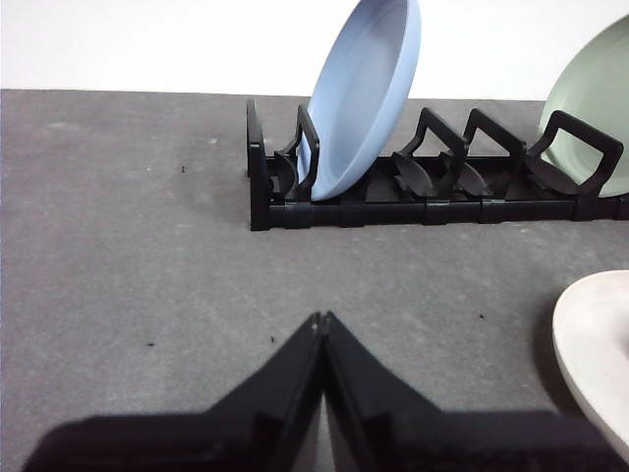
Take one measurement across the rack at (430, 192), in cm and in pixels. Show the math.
Real size ≈ 11.1 cm
Edges: (436, 114), (439, 224)
Apparent size = √((439 − 436)² + (224 − 114)²) = 110 px
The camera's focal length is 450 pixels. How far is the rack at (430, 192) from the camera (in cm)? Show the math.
Distance = focal length × real size / apparent size = 450 × 11.1 / 110 = 45.4 cm
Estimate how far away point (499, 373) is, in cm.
27.6
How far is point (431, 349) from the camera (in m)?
0.287
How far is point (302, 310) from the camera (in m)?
0.307
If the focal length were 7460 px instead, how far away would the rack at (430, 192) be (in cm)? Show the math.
Distance = focal length × real size / apparent size = 7460 × 11.1 / 110 = 752.8 cm
